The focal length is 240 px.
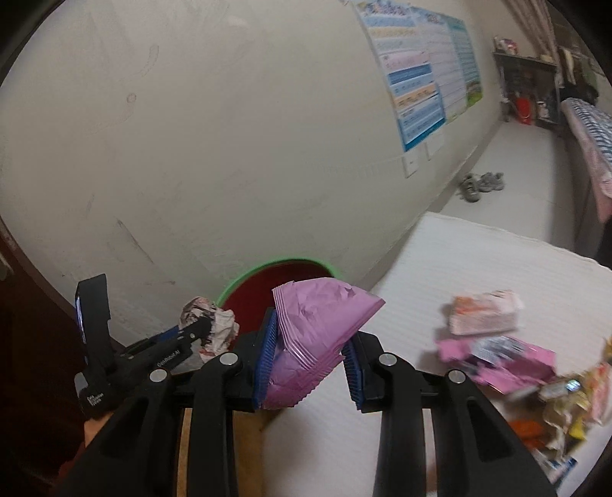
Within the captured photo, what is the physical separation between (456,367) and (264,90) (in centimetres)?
56.4

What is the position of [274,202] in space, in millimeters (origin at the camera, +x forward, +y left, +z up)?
(526, 73, 127)

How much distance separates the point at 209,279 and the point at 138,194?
249 millimetres

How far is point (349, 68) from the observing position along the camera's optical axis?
1.530ft

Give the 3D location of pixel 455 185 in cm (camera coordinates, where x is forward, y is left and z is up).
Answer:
(101.8, -78.7, 38.1)

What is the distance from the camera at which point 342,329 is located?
94 millimetres

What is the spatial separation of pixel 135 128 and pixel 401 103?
0.753 metres

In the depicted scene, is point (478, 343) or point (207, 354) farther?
point (207, 354)

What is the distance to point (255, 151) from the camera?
449 millimetres

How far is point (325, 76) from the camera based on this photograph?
44.5 cm

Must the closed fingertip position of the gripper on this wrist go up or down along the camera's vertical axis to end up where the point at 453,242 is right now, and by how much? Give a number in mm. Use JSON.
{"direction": "up", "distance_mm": 62}

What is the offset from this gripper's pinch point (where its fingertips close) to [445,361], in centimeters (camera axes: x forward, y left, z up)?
(6.9, -14.5, -7.2)

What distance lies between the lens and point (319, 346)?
0.091 m

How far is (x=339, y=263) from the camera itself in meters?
0.734

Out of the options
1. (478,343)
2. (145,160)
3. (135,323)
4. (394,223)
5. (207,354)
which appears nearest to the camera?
(478,343)

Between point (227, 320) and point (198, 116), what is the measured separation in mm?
369

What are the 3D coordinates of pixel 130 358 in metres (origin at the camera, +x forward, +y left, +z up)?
(0.138, 0.143, -0.081)

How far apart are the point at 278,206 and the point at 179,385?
0.500m

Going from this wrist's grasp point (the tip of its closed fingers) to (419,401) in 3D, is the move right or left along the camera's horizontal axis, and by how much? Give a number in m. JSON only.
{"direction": "right", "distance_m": 0.031}

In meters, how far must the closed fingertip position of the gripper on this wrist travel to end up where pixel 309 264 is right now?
0.283

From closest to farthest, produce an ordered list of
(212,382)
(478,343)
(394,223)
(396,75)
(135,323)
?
(212,382)
(478,343)
(135,323)
(396,75)
(394,223)

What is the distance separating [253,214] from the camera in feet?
1.659

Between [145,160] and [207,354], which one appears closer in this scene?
[207,354]

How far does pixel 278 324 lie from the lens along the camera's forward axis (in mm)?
106

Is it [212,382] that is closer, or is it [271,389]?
[212,382]

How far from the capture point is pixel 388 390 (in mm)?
62

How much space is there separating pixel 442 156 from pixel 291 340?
111.2cm
